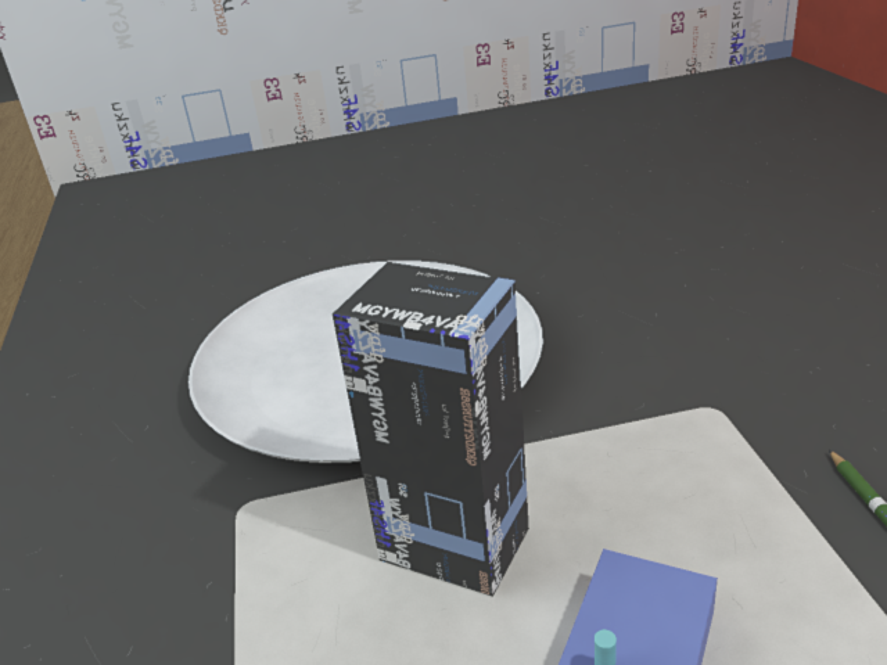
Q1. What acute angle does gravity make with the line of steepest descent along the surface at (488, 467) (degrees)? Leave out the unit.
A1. 0

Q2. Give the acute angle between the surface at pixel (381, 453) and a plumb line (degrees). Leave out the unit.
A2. 0

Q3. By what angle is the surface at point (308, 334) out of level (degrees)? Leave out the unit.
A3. 0

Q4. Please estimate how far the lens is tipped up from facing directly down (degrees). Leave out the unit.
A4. 58

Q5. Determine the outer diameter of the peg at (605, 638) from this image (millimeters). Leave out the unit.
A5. 9

